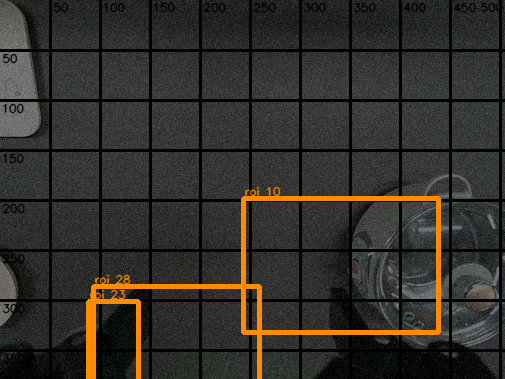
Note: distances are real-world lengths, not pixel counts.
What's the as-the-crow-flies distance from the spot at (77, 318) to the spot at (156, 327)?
6.5 inches
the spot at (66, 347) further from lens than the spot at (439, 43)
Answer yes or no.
No
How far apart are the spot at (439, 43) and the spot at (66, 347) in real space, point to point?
24.9 inches
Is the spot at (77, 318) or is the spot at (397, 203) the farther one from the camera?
The spot at (77, 318)
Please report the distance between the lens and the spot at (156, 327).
24.7 inches
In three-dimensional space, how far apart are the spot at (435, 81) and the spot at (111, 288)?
28.3 inches
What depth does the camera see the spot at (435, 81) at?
20.6 inches
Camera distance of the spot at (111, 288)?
24.0 inches
